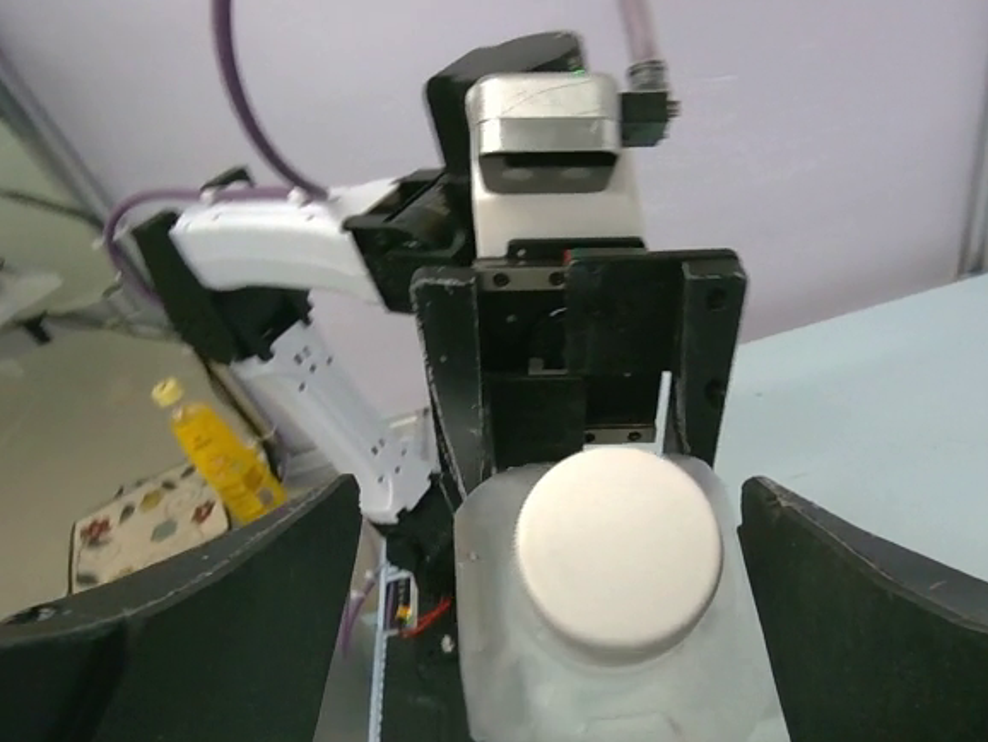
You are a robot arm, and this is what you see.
<question>To put a marker next to the bottle near (248, 489) on the side nearest the white cap near (617, 529), should it go on the right or left of the bottle near (248, 489) in the photo?
A. left B. right</question>
<answer>B</answer>
<question>If the white cap near (617, 529) is handed over to where the bottle near (248, 489) sits, which way does it travel in the image, right or left?
A. left B. right</question>
<answer>A</answer>
<question>Suppose scene points in front of the lens get negative z values. Which object's z is the maximum of the two, the bottle near (248, 489) or the white cap near (617, 529)?
A. the bottle B. the white cap</question>
<answer>B</answer>
